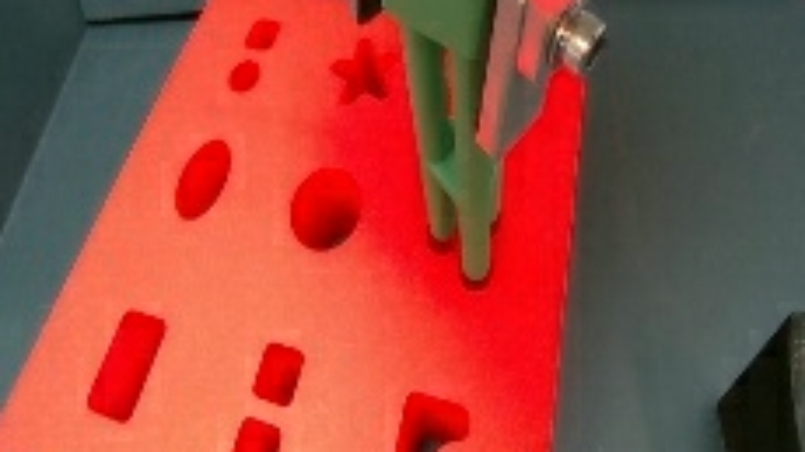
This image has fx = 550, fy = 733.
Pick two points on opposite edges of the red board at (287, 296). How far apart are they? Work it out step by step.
Physical span ≈ 22.8 cm
Opposite edges: (92, 228), (554, 389)
Span in the image = √((554 − 92)² + (389 − 228)²) = 489 px
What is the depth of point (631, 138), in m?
0.318
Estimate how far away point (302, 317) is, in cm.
23.9
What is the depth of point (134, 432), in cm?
22.6
